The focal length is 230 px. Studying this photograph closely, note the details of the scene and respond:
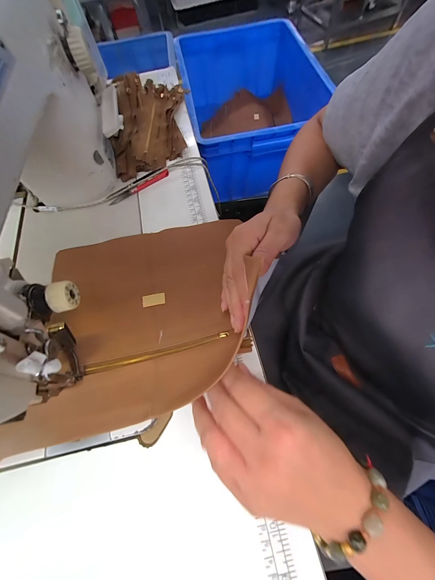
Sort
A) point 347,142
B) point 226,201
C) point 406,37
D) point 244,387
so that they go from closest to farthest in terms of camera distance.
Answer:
point 244,387 < point 406,37 < point 347,142 < point 226,201

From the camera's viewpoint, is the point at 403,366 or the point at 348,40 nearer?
the point at 403,366

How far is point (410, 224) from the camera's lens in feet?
0.651

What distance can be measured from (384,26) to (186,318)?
105.48 inches

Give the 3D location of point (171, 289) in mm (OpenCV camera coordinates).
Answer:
(-57, -1, 285)

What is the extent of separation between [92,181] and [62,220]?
8.4 centimetres

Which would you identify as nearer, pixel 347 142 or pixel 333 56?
pixel 347 142

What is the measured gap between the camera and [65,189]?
331 mm

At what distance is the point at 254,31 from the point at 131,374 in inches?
38.78

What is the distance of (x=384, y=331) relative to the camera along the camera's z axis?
0.227 metres

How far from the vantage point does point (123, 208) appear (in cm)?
36.2

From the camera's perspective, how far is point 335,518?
155mm

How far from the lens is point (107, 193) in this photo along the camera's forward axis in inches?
14.10

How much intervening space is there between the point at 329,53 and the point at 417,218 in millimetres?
2348

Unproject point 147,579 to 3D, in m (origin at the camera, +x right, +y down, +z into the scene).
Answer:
(-0.113, 0.466, 0.368)

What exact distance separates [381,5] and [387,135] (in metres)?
2.623

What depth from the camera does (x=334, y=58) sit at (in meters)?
1.680

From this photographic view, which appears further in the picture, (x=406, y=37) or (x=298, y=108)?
(x=298, y=108)

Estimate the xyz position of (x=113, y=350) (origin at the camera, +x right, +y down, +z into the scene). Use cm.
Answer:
(-11.8, 6.9, 25.9)

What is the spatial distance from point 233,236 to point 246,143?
394 mm

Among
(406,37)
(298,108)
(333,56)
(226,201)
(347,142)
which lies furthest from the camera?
(333,56)

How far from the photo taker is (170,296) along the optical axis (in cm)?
28.1

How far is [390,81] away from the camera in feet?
0.736
